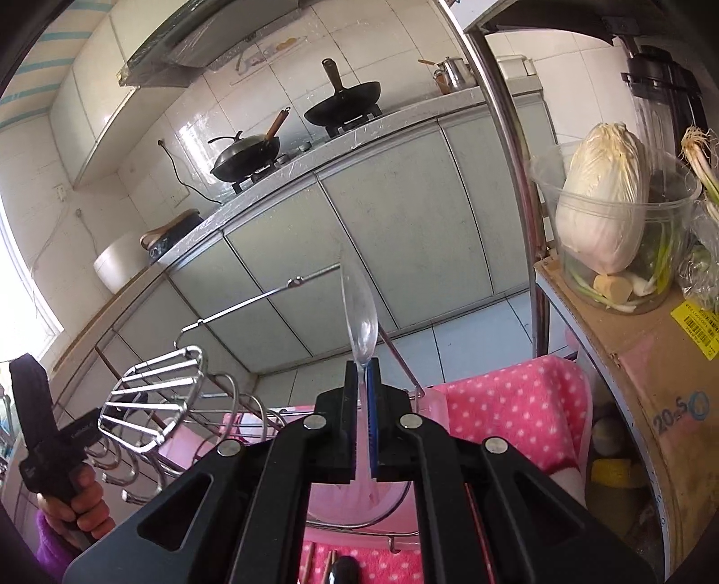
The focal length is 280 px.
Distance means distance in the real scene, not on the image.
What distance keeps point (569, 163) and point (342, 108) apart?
2.611ft

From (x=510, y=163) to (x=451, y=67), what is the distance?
0.772 m

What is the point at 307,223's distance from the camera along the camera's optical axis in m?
0.846

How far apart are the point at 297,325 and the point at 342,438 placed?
104.6cm

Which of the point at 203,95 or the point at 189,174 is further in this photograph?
the point at 189,174

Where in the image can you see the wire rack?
[153, 395]

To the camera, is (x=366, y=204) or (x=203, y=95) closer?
(x=366, y=204)

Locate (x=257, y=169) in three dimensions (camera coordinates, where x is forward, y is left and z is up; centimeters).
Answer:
(100.3, 42.6, 52.3)

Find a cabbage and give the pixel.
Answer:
[601, 198]

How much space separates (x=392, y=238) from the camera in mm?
862

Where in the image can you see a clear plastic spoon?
[360, 310]

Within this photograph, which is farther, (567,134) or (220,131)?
(220,131)

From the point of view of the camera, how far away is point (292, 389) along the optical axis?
1163 millimetres

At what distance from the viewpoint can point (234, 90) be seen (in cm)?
100.3

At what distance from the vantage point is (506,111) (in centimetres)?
25.5

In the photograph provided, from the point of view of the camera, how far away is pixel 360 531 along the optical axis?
0.567 ft

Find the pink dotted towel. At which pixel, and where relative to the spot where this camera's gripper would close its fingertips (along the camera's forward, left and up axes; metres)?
(503,413), offset (0.108, -0.144, -0.083)

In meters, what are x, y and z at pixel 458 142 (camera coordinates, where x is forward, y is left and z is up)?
(0.673, -0.279, 0.443)

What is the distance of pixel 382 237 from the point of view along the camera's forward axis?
86.4cm

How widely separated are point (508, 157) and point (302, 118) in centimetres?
115.3

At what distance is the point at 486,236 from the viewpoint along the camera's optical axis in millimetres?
838
